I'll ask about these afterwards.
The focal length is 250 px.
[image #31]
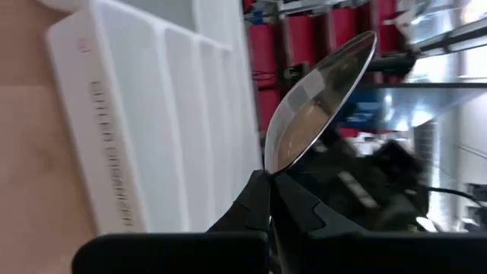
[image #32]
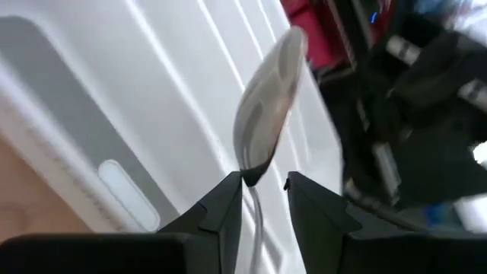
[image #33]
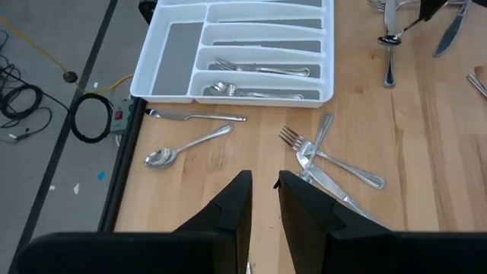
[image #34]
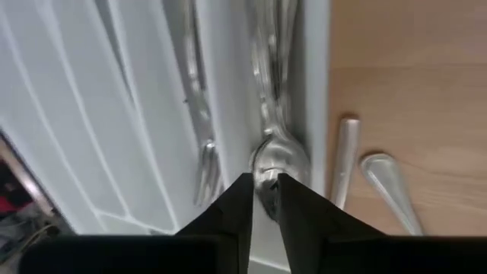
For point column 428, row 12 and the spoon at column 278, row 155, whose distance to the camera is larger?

The spoon at column 278, row 155.

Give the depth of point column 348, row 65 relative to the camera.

About 140 millimeters.

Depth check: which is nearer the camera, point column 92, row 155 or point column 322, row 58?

Point column 322, row 58.

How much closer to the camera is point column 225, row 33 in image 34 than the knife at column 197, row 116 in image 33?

354 millimeters.

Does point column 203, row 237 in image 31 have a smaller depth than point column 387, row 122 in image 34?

Yes.

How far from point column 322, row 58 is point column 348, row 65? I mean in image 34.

About 15 millimeters.

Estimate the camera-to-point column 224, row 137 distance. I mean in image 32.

About 190 millimeters.

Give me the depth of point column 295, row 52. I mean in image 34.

About 143 millimeters.

